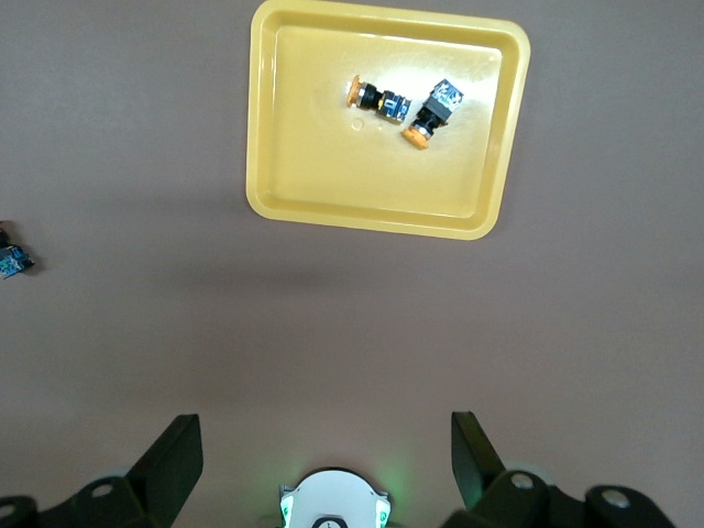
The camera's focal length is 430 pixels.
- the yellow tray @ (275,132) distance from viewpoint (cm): 56.1
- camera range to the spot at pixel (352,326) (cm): 63.5
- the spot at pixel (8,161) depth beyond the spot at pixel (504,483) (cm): 48.0
